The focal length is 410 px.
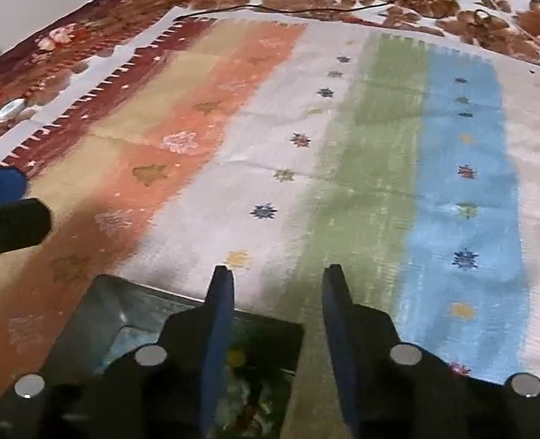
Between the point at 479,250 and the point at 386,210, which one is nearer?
the point at 479,250

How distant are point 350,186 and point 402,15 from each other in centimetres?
53.5

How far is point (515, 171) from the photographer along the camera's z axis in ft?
1.314

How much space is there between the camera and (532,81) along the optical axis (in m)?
0.552

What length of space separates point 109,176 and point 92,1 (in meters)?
0.715

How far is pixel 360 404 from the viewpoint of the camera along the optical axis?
0.073 metres

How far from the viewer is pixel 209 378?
8.3 centimetres

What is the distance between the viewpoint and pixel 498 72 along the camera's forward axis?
1.873 ft

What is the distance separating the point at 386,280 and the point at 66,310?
0.864 feet

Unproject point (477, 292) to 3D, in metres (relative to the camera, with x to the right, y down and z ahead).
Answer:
(0.173, 0.064, 0.304)

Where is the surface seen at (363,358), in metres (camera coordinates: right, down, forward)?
(0.020, 0.031, 0.084)

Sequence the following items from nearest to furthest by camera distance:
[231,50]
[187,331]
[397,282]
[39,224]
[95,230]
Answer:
1. [187,331]
2. [39,224]
3. [397,282]
4. [95,230]
5. [231,50]

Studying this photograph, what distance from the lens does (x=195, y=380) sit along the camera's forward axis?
0.078 meters

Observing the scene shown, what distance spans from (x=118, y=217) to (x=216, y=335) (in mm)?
308

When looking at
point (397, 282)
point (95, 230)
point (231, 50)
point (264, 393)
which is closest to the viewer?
point (264, 393)

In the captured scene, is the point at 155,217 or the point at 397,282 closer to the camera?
the point at 397,282

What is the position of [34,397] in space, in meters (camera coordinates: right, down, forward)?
(-0.047, 0.037, 0.066)

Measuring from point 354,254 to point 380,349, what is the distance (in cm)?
26.0

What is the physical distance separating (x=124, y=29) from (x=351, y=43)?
454 mm

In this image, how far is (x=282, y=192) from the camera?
0.399m

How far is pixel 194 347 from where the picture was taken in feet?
0.285

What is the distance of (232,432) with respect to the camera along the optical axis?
24.0 cm

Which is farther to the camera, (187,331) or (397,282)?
(397,282)
